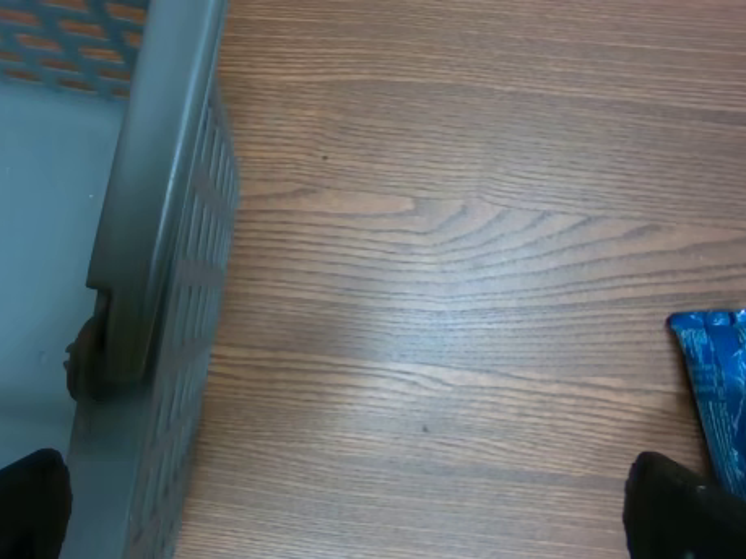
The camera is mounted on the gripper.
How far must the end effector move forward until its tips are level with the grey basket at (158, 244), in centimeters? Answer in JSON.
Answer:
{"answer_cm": 7.2}
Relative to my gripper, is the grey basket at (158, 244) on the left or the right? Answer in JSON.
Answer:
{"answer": "left"}
